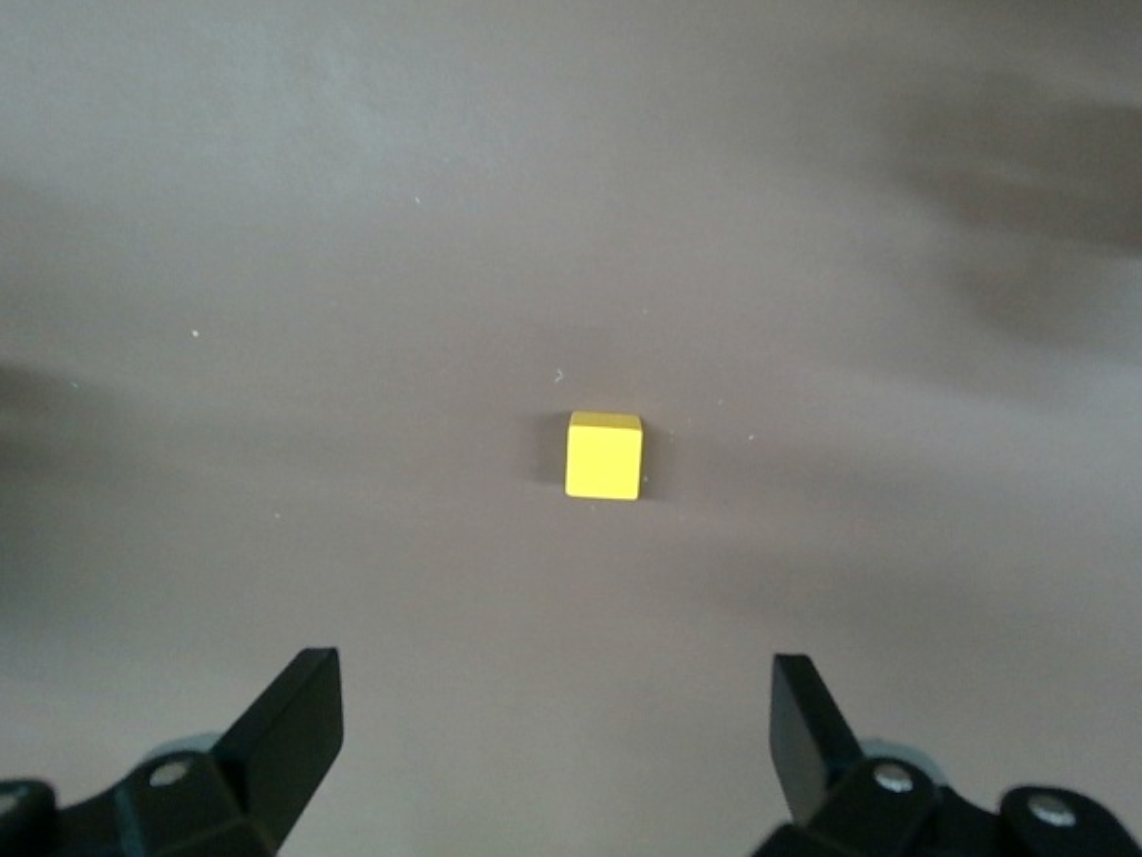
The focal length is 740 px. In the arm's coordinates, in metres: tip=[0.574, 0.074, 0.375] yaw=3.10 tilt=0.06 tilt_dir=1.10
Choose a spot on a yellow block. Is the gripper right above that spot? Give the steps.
Yellow block: at (604, 440)
Going straight down, the gripper lands at: (604, 400)
Error right in the image ≈ 0.001 m
Error up in the image ≈ -0.020 m
Image right, in the arm's axes = (cos(yaw), sin(yaw)) = (cos(3.10), sin(3.10)) = (-0.999, 0.042)
Image up, in the arm's axes = (-sin(yaw), cos(yaw)) = (-0.042, -0.999)
Move = error right × image right + error up × image up = 0.001 × (-0.999, 0.042) + (-0.020) × (-0.042, -0.999) = (0.000, 0.020) m
New position = tip + move = (0.574, 0.074) + (0.000, 0.020) = (0.574, 0.094) m
Distance to move = √(0.000² + 0.020²) = 0.02000 m
Lined up (within 0.02 m)? 0.02000 ≥ 0.02, so no
